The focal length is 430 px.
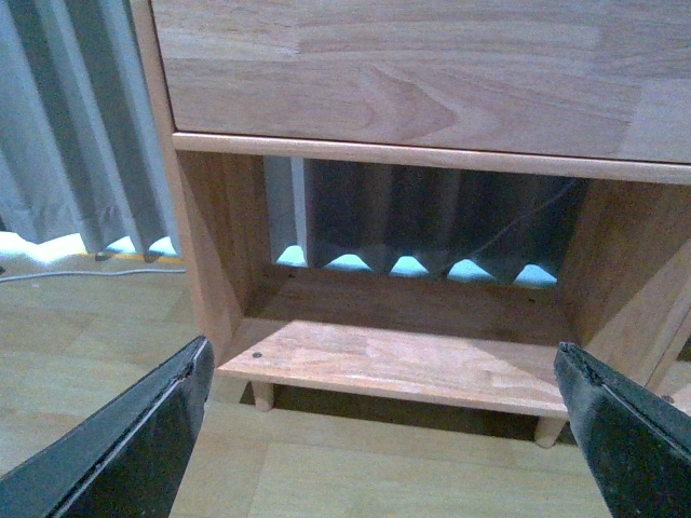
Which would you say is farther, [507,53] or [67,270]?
[67,270]

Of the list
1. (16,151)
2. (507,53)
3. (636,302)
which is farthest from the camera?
(16,151)

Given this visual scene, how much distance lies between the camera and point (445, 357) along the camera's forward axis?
638 mm

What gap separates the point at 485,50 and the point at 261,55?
18.1cm

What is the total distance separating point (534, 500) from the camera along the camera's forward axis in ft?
2.03

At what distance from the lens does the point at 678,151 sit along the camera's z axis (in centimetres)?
35.3

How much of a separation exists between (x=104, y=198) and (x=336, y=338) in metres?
0.69

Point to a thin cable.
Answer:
(517,219)

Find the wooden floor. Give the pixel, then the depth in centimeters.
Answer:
(378, 476), 64.5 centimeters

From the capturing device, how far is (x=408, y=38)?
0.34 meters

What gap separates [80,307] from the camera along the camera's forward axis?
36.69 inches

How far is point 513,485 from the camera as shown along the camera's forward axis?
2.093ft

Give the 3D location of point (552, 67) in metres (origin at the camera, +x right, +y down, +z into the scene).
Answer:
(0.161, -0.154, 0.333)

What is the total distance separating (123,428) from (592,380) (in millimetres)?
89

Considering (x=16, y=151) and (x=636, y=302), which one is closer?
(x=636, y=302)

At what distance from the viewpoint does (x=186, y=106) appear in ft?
1.28

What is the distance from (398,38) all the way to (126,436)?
348mm

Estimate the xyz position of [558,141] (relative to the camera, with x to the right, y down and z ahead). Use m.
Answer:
(0.181, -0.104, 0.362)

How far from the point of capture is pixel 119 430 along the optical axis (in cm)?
7.0
